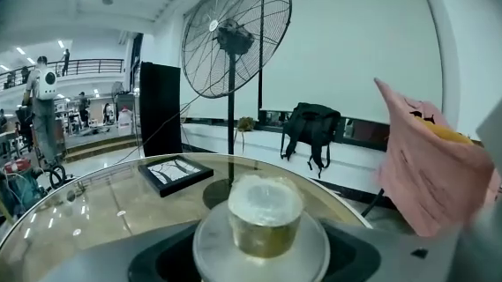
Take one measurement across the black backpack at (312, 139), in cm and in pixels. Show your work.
Physical size ~ 39.6 cm
Opposite edges: (282, 132), (329, 143)
Size in the image = sqrt((329 - 282)**2 + (143 - 132)**2) = 48 px
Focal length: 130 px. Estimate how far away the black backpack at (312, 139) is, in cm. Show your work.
Depth = focal length * physical size / size in the image = 130 * 39.6 / 48 = 107.2 cm
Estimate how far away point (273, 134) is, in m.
1.392
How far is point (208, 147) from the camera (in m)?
1.728
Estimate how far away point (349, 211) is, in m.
0.177
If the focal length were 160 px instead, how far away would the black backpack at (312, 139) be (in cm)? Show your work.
Depth = focal length * physical size / size in the image = 160 * 39.6 / 48 = 132.0 cm
